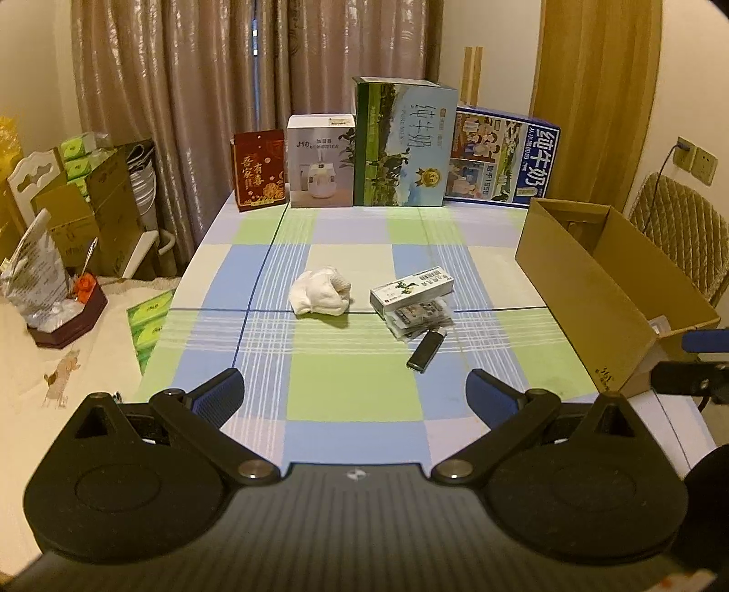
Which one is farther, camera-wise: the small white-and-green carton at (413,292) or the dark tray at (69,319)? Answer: The dark tray
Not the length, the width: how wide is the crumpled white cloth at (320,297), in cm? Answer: 5.9 centimeters
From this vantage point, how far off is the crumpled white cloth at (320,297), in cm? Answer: 43.5 centimeters
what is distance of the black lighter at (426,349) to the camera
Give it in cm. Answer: 41.8 centimeters
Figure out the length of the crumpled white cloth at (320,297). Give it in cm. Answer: 8.6 centimeters
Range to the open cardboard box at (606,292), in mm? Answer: 346 millimeters
